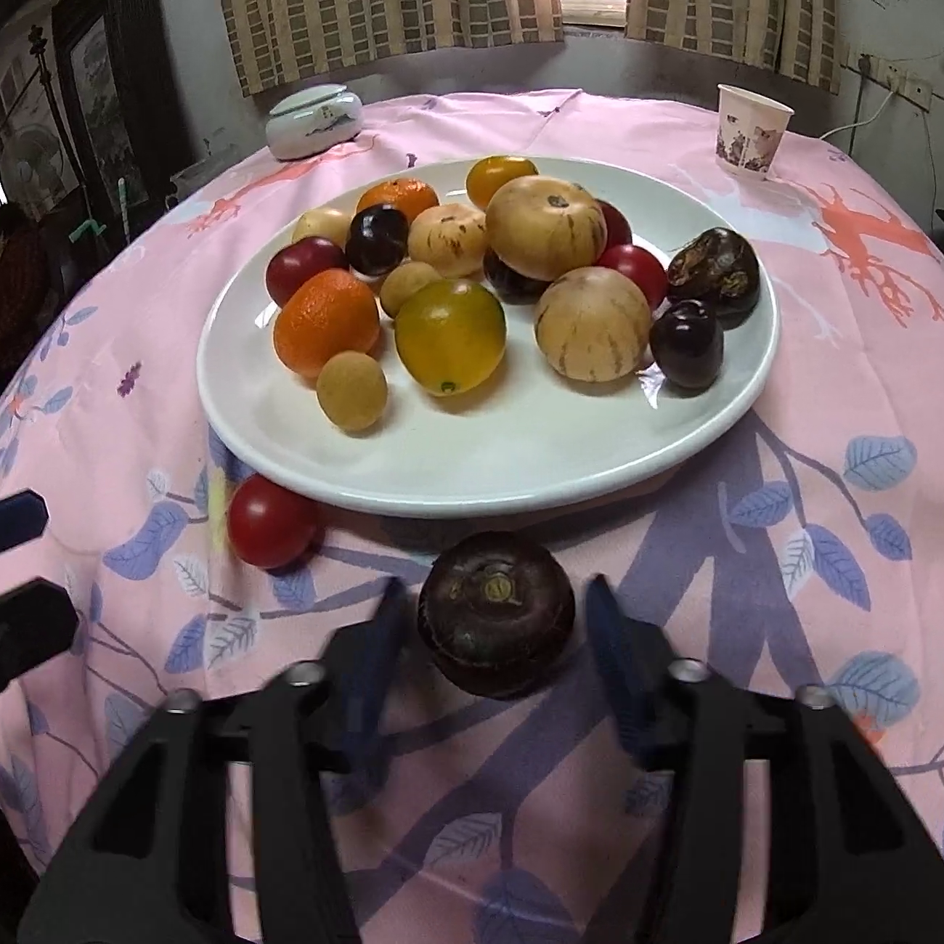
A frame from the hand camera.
Prompt: If a scanner moves across this frame right to left, which of the dark fruit seen at (494, 597) or the white jar gets scanned earlier?
Response: the dark fruit

Prompt: First claim: the white jar is nearer the camera than the yellow fruit seen at (450, 329). Second claim: the yellow fruit seen at (450, 329) is nearer the camera than the white jar. Which is true, the first claim or the second claim?
Response: the second claim

Prompt: To place a cup beside the paper cup on the side away from the yellow fruit seen at (450, 329), should it go left or right of the paper cup in the image?
Response: right

Prompt: If the paper cup and the white jar swapped places, would the paper cup end up closer to the camera than it is now?
Response: no

Prompt: If a visual-servo error is the dark fruit seen at (494, 597)'s pixel position minus the paper cup's, does the x part of that error point left or right?
Response: left

Prompt: Imagine arms parked at each side of the frame. Which arm, right or left, would need to stretch more to reach the white jar?
Response: right

